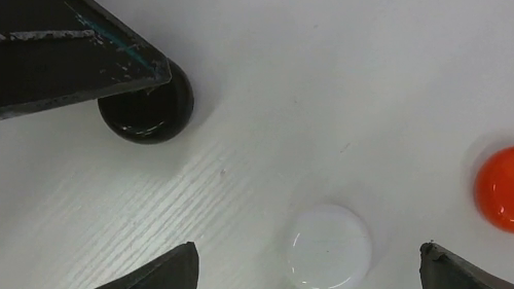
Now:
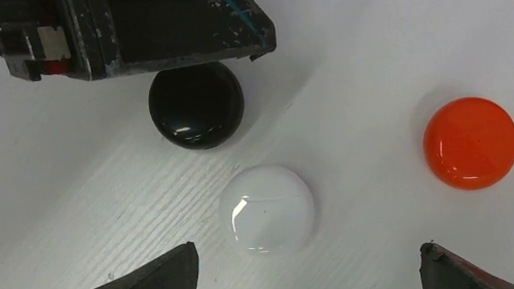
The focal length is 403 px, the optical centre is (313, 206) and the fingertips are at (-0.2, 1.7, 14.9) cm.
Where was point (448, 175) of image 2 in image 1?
[497, 218]
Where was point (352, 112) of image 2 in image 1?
[406, 154]
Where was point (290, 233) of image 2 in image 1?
[351, 273]
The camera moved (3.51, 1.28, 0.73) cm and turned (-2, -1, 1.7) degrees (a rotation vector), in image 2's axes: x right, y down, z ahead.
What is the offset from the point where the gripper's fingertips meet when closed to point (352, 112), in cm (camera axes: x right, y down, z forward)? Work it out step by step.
Match in image 1: (406, 154)
Lens distortion: small
With the camera's turn undone = (406, 154) rotated by (2, 1, -1.7) degrees = (412, 137)
Parallax in x = 412 - 352 = 60 px
Pixels from centre = 412 - 313 = 99 px
Depth = (focal length * move right - pixels from centre * move ahead) / parallax = (403 * 3.51 - 99 * 0.73) / 60 = (1414.53 - 72.27) / 60 = 1342.26 / 60 = 22.4 cm
Right of the camera = (x - centre x) * depth / focal length = (352 - 313) * 22.4 / 403 = 2.2 cm
Down from the camera = (y - centre y) * depth / focal length = (112 - 206) * 22.4 / 403 = -5.2 cm
Offset = (right, down, depth) - fingertips = (2.2, -5.2, 22.4) - (-0.2, 1.7, 14.9) = (2.4, -6.9, 7.5) cm
If I closed now, would that point be between the fingertips? no
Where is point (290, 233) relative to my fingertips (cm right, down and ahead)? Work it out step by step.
Match in image 1: (351, 273)
Lens distortion: small
With the camera's turn undone = (351, 273) rotated by (2, 1, -1.7) degrees = (360, 257)
Parallax in x = 360 - 290 = 70 px
Pixels from centre = 360 - 313 = 47 px
Depth = (focal length * move right - pixels from centre * move ahead) / parallax = (403 * 3.51 - 47 * 0.73) / 70 = (1414.53 - 34.31) / 70 = 1380.22 / 70 = 19.7 cm
Right of the camera = (x - centre x) * depth / focal length = (290 - 313) * 19.7 / 403 = -1.1 cm
Down from the camera = (y - centre y) * depth / focal length = (233 - 206) * 19.7 / 403 = 1.3 cm
Offset = (right, down, depth) - fingertips = (-1.1, 1.3, 19.7) - (-0.2, 1.7, 14.9) = (-0.9, -0.4, 4.8) cm
If I closed now, would that point be between the fingertips? no
